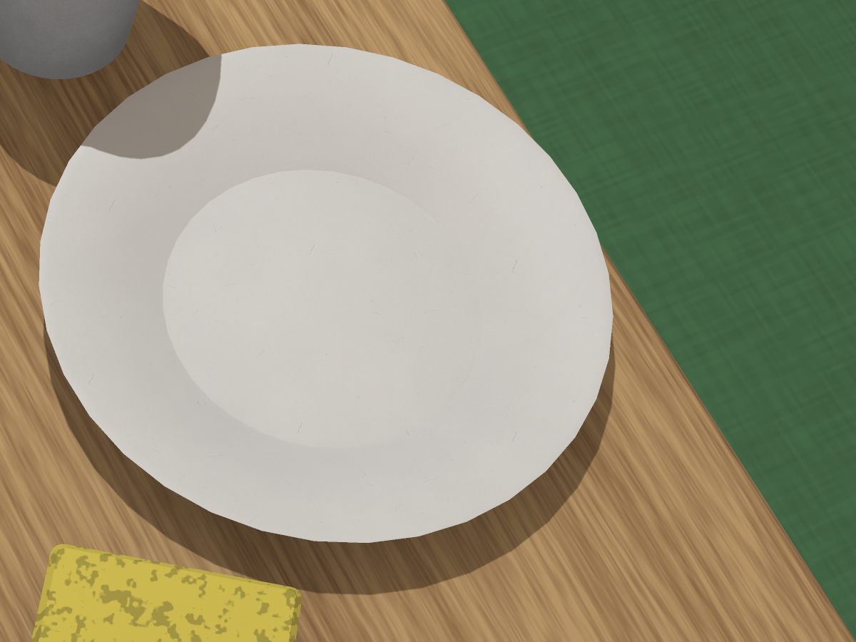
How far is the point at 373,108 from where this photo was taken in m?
0.797

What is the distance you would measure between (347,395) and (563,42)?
109.7 centimetres

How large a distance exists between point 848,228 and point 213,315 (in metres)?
1.090

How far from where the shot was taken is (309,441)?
0.743 meters

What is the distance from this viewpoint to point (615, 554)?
74.8cm

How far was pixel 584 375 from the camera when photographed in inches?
29.78

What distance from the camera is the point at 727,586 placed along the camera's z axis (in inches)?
29.52

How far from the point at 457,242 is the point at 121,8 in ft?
0.415

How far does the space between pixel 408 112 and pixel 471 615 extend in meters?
0.167

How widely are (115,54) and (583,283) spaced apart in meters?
0.167

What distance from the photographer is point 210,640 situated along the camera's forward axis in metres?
0.682

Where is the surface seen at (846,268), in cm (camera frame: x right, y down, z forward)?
(29.4, -3.7, 176.6)

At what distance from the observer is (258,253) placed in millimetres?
773

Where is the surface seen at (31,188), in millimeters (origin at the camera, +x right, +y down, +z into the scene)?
(-122, -41, 774)

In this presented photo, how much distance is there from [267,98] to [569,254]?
0.351 feet

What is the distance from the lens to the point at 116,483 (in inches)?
28.69

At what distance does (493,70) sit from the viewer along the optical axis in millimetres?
1795

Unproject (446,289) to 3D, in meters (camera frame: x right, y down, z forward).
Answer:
(0.006, -0.010, 0.779)
